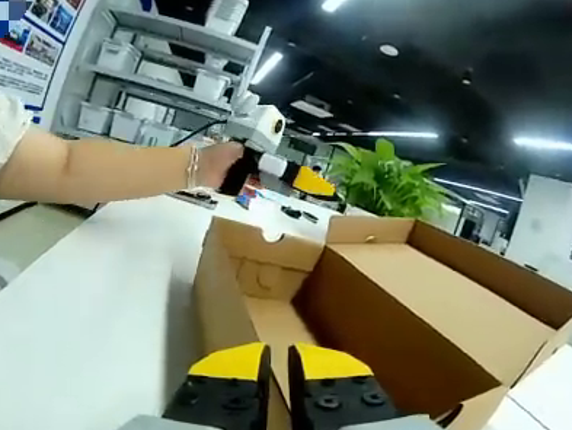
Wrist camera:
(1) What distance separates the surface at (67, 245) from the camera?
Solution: 0.31 meters.
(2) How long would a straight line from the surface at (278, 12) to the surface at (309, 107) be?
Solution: 2.30 meters.
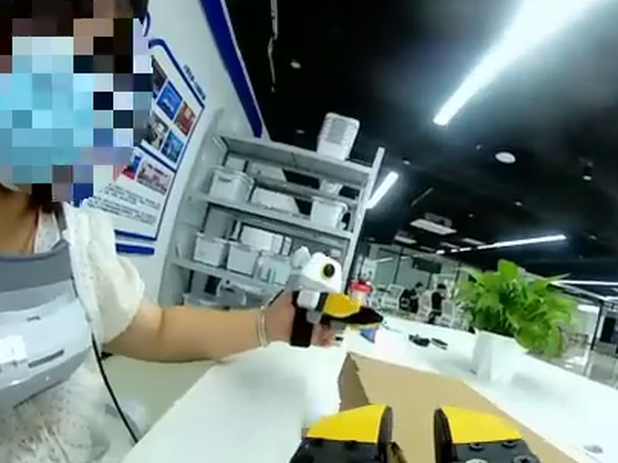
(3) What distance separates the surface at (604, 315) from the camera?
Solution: 3.49 meters.
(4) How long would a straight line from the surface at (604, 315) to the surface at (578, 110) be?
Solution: 3.99 meters.
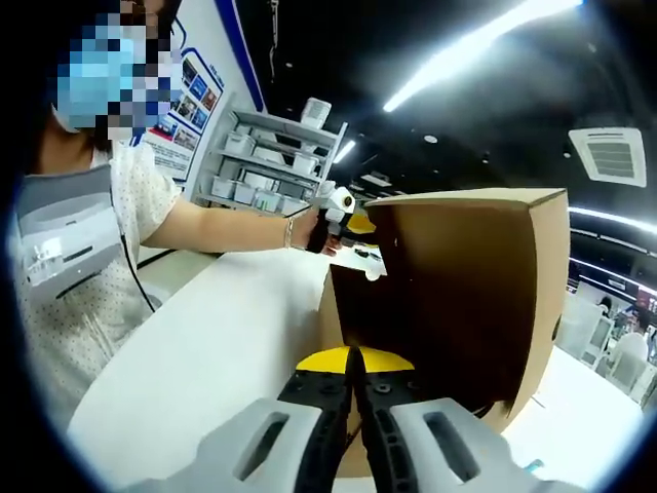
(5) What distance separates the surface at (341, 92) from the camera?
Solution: 2.63 meters.
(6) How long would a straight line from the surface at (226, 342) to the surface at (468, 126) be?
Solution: 3.26 meters.
